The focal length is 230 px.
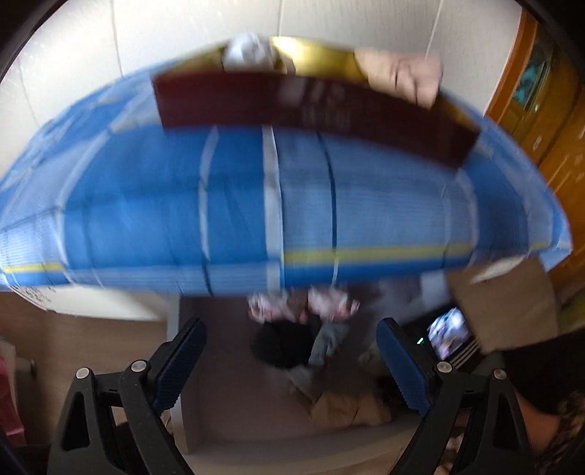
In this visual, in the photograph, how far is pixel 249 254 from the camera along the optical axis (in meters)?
0.158

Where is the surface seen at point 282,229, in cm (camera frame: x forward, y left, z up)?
(15.9, 0.6, 1.6)

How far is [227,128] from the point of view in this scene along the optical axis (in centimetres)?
17.4

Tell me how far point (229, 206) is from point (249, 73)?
11.3cm

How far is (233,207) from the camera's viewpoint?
0.154 m

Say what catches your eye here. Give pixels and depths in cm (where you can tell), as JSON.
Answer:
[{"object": "blue bed", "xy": [255, 204], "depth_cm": 15.6}, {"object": "blurred dark red box", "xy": [311, 109]}, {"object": "drawer", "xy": [227, 402]}]

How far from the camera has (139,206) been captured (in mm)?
145

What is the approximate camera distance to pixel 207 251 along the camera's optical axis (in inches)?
6.05

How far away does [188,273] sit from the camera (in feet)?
0.510

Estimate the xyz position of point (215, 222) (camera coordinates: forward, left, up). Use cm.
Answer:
(15.3, 5.3, 2.1)

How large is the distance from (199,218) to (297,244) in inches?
2.90

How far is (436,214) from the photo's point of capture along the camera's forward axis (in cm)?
17.7

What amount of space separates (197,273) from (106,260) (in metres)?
0.090

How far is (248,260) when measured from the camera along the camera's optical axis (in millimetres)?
159

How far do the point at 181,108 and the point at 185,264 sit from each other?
0.449ft
